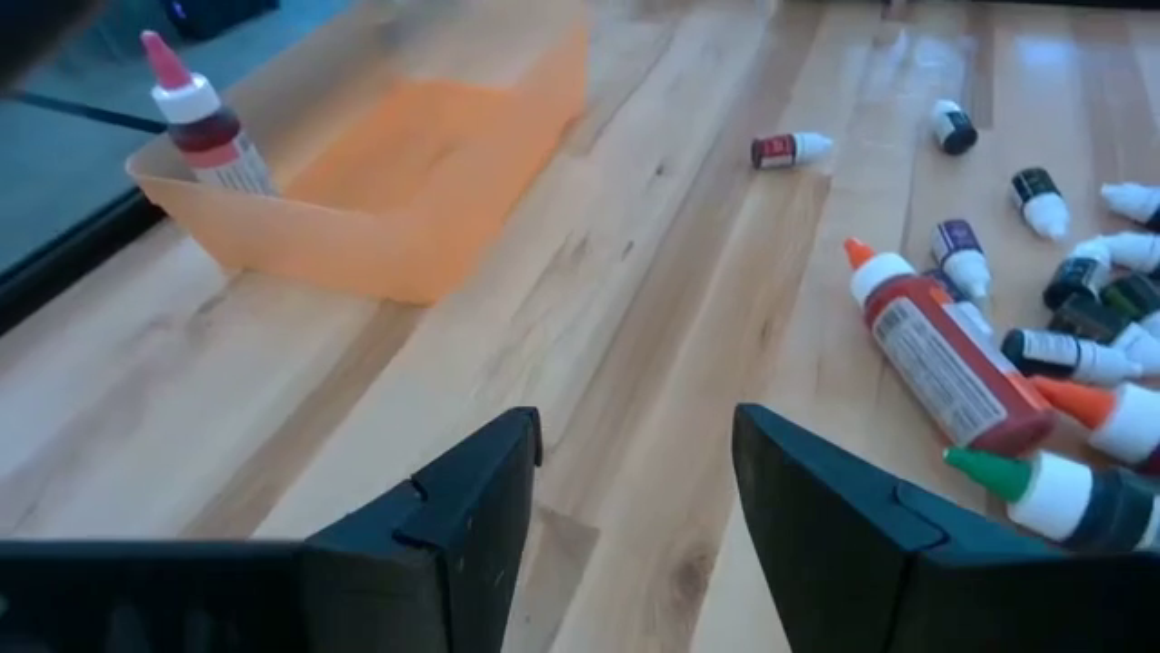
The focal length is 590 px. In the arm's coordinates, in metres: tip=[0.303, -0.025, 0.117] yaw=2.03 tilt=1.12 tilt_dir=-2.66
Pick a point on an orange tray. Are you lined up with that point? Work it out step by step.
Orange tray: at (390, 182)
Going straight down, the gripper lands at: (628, 643)
Error right in the picture ≈ -0.147 m
Error up in the picture ≈ 0.285 m
Picture right, in the arm's axes = (cos(yaw), sin(yaw)) = (cos(2.03), sin(2.03)) = (-0.443, 0.896)
Picture up, in the arm's axes = (-sin(yaw), cos(yaw)) = (-0.896, -0.443)
Move = error right · picture right + error up · picture up = -0.147 · (-0.443, 0.896) + 0.285 · (-0.896, -0.443) = (-0.190, -0.258) m
Target = tip + move = (0.303, -0.025) + (-0.190, -0.258) = (0.113, -0.283) m
Distance to move = √((-0.190)² + (-0.258)²) = 0.320 m
Lined up (within 0.02 m)? 0.320 ≥ 0.02, so no
